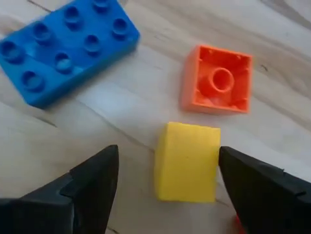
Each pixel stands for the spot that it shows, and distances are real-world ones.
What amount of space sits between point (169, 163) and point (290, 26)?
0.434ft

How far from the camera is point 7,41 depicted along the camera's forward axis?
95 mm

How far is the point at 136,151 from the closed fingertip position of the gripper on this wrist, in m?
0.024

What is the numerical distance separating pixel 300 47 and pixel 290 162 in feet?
0.267

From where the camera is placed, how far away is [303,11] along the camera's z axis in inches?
6.02

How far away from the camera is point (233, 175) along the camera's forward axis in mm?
91

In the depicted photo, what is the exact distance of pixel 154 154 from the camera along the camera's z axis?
12.4 centimetres

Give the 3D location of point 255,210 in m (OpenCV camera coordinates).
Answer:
(0.036, 0.034, 0.076)

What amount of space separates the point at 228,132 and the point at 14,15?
0.469ft

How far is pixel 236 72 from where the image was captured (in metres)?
0.120

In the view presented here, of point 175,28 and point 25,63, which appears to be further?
point 175,28

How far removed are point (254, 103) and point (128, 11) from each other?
0.100 meters

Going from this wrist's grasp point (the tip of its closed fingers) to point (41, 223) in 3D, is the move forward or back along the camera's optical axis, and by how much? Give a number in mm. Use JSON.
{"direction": "back", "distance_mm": 64}

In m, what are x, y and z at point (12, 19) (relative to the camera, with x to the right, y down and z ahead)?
(-0.080, -0.055, 0.116)

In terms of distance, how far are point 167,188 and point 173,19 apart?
0.332 ft

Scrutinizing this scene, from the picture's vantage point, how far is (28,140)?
0.368ft

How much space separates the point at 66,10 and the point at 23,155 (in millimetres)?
77

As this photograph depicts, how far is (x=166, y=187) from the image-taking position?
0.337 ft

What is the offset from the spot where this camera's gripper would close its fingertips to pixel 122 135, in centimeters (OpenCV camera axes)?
(-2.9, -0.8, 1.2)

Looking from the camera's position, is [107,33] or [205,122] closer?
[107,33]

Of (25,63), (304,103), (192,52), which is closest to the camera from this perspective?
(25,63)

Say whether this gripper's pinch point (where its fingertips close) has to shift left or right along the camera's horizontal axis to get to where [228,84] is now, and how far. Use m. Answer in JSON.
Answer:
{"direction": "right", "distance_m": 0.030}

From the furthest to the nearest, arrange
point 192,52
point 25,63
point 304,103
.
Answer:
point 304,103 → point 192,52 → point 25,63

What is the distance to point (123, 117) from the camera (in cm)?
12.3

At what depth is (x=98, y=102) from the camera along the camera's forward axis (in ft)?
0.396

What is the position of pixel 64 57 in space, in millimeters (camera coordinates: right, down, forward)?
(-43, -28, 100)

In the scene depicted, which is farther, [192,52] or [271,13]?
[271,13]
